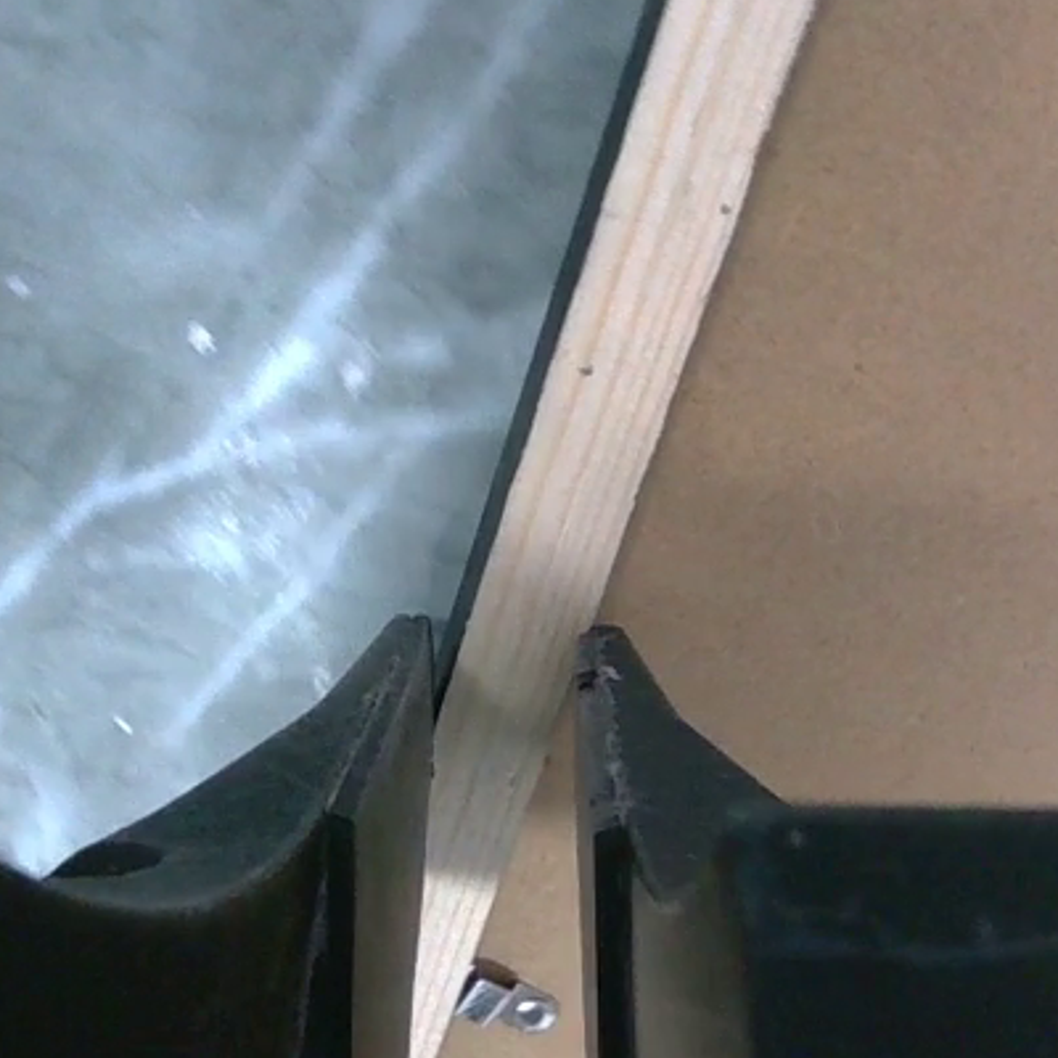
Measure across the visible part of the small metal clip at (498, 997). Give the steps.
Actual size ≈ 1.5 cm
Endpoints: (467, 985), (553, 1020)
Size in pixels = √((553 - 467)² + (1020 - 985)²) = 93 px
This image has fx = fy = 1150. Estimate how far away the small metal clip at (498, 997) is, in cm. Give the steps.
Distance from the camera = focal length · actual size / size in pixels = 1150 · 1.5 / 93 = 18.5 cm
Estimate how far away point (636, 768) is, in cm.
9.2
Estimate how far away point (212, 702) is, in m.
0.164
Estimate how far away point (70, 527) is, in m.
0.154
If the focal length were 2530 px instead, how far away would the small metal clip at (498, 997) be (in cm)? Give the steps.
Distance from the camera = focal length · actual size / size in pixels = 2530 · 1.5 / 93 = 40.8 cm
